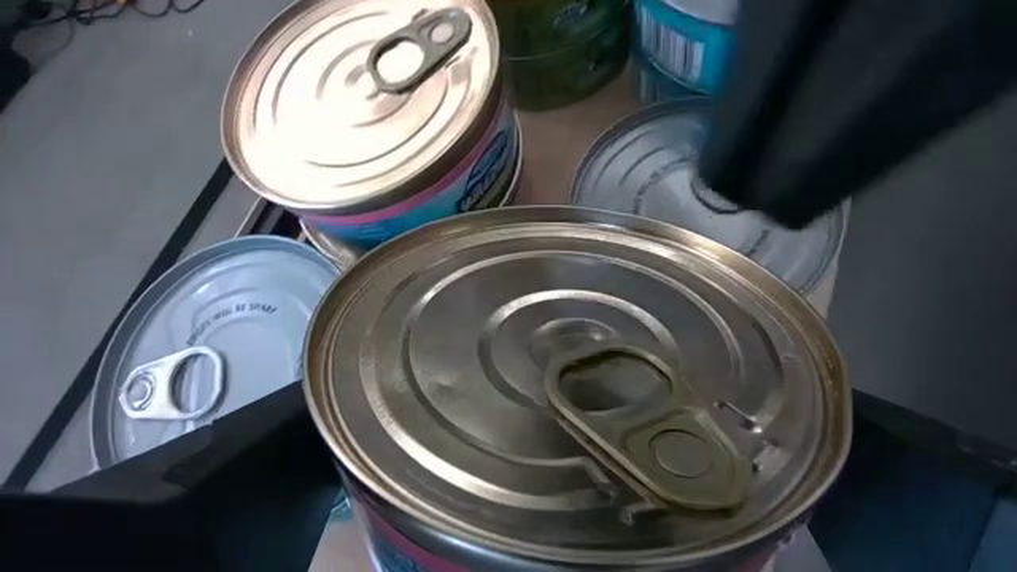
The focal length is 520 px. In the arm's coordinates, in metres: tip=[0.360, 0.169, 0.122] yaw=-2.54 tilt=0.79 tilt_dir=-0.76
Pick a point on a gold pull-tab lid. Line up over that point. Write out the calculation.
Gold pull-tab lid: at (655, 437)
Going straight down, the gripper lands at: (560, 381)
Offset right in the image: about 0.016 m
Offset up in the image: about -0.017 m
Image right, in the arm's axes = (cos(yaw), sin(yaw)) = (cos(-2.54), sin(-2.54)) = (-0.824, -0.566)
Image up, in the arm's axes = (-sin(yaw), cos(yaw)) = (0.566, -0.824)
Move = offset right * image right + offset up * image up = 0.016 * (-0.824, -0.566) + (-0.017) * (0.566, -0.824) = (-0.023, 0.005) m
New position = tip + move = (0.360, 0.169) + (-0.023, 0.005) = (0.337, 0.174) m
Distance to move = sqrt((-0.023)^2 + 0.005^2) = 0.024 m
Lined up already (within 0.02 m)? 0.024 >= 0.02, so no
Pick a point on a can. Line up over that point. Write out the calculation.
Can: at (580, 415)
Going straight down, the gripper lands at: (560, 381)
Offset right in the image: about 0.006 m
Offset up in the image: about -0.014 m
Image right, in the arm's axes = (cos(yaw), sin(yaw)) = (cos(-2.54), sin(-2.54)) = (-0.824, -0.566)
Image up, in the arm's axes = (-sin(yaw), cos(yaw)) = (0.566, -0.824)
Move = offset right * image right + offset up * image up = 0.006 * (-0.824, -0.566) + (-0.014) * (0.566, -0.824) = (-0.013, 0.008) m
New position = tip + move = (0.360, 0.169) + (-0.013, 0.008) = (0.347, 0.177) m
Distance to move = sqrt((-0.013)^2 + 0.008^2) = 0.015 m
Lined up already (within 0.02 m)? 0.015 < 0.02, so yes
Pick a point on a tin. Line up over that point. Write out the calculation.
Tin: at (788, 251)
Going straight down, the gripper lands at: (560, 381)
Offset right in the image: about 0.075 m
Offset up in the image: about 0.060 m
Image right, in the arm's axes = (cos(yaw), sin(yaw)) = (cos(-2.54), sin(-2.54)) = (-0.824, -0.566)
Image up, in the arm's axes = (-sin(yaw), cos(yaw)) = (0.566, -0.824)
Move = offset right * image right + offset up * image up = 0.075 * (-0.824, -0.566) + 0.060 * (0.566, -0.824) = (-0.028, -0.092) m
New position = tip + move = (0.360, 0.169) + (-0.028, -0.092) = (0.332, 0.077) m
Distance to move = sqrt((-0.028)^2 + (-0.092)^2) = 0.096 m
Lined up already (within 0.02 m)? 0.096 >= 0.02, so no
